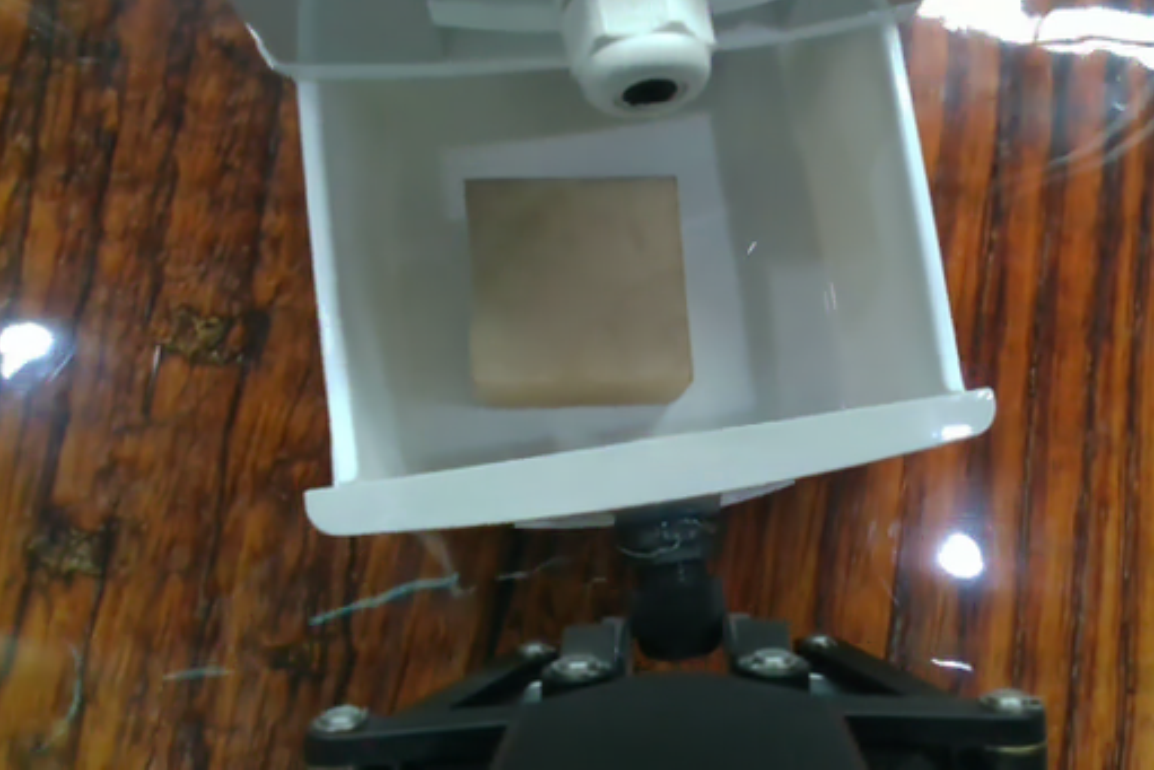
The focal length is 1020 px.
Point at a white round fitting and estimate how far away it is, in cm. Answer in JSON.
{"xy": [640, 48], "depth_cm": 18.1}
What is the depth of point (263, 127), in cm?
34.4
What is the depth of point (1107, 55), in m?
0.383
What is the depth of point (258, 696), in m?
0.317
